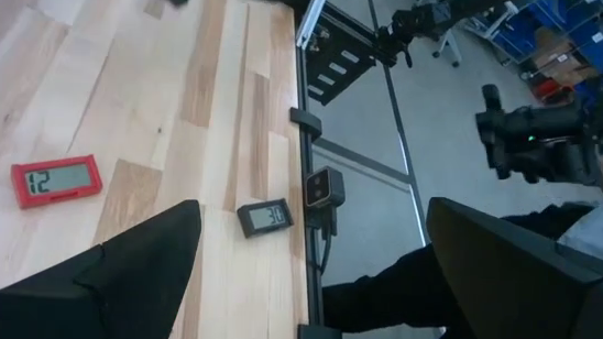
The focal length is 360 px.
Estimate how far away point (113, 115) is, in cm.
38.2
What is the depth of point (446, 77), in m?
3.644
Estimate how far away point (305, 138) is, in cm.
54.9
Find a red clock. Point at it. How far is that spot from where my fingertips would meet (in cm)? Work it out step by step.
Where the fingertips would meet: at (319, 215), depth ≈ 11.0 cm
Red clock: at (57, 181), depth ≈ 30.8 cm
Forward = object depth - fingertip depth = 30.8 - 11.0 = 19.8 cm
Right of the fingertips ≈ -20.9 cm
Down from the fingertips ≈ 0.6 cm
Total distance = sqrt(forward^2 + right^2 + down^2) = sqrt(19.8^2 + (-20.9)^2 + 0.6^2) = 28.8 cm
